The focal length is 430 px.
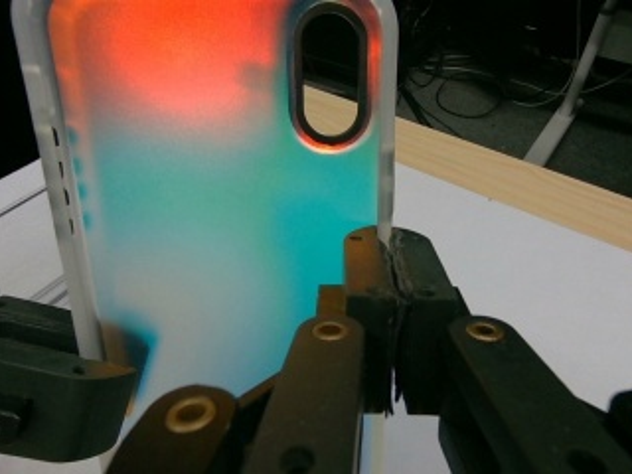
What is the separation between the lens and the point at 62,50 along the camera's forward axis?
0.269ft

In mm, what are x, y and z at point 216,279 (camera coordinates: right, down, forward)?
(-22, 9, 97)

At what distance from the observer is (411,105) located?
5.377ft

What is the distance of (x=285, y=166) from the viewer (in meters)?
0.090

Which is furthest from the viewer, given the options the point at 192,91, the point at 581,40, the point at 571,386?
the point at 581,40

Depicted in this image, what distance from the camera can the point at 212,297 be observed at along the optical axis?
98 millimetres

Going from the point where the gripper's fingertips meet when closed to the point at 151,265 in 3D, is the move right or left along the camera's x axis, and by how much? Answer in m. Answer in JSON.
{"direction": "left", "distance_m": 0.052}

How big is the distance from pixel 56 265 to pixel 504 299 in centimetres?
34.6

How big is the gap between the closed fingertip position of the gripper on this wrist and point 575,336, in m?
0.239

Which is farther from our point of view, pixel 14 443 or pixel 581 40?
pixel 581 40

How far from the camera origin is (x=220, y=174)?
0.091m

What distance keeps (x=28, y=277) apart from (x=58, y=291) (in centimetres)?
3.2

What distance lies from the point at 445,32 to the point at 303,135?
2.045m

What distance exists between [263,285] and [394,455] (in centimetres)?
19.0

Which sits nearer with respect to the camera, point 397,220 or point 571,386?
point 571,386

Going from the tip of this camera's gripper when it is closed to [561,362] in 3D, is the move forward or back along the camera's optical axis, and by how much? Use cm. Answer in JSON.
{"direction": "forward", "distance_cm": 15.6}

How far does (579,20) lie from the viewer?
1.421 m

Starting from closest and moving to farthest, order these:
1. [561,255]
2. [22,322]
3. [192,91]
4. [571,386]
[192,91] < [22,322] < [571,386] < [561,255]

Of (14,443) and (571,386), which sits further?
(571,386)

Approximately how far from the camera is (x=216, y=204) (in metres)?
0.093

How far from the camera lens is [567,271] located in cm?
31.4

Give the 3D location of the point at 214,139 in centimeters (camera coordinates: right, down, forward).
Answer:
(-2.0, -2.0, 8.9)

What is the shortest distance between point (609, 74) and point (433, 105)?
642 mm

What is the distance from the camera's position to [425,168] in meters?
0.437

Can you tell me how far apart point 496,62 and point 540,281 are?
1.607m

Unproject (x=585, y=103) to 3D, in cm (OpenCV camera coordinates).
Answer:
(105.5, -52.2, 159.7)

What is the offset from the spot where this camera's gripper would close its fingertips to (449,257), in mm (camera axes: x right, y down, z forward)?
(88, 10, 221)
